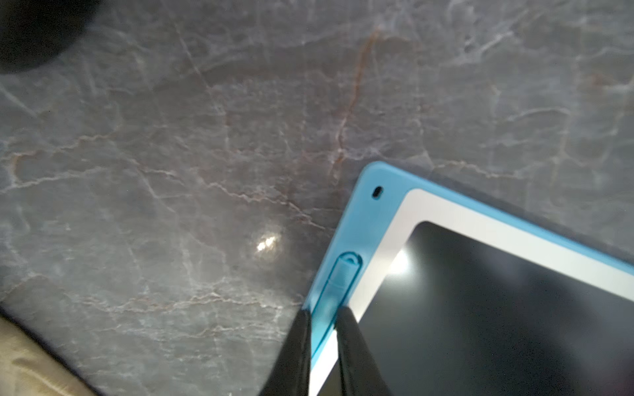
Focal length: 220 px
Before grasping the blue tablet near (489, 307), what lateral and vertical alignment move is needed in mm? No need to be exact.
You point straight at the blue tablet near (489, 307) after moving 68 millimetres right and 11 millimetres up.
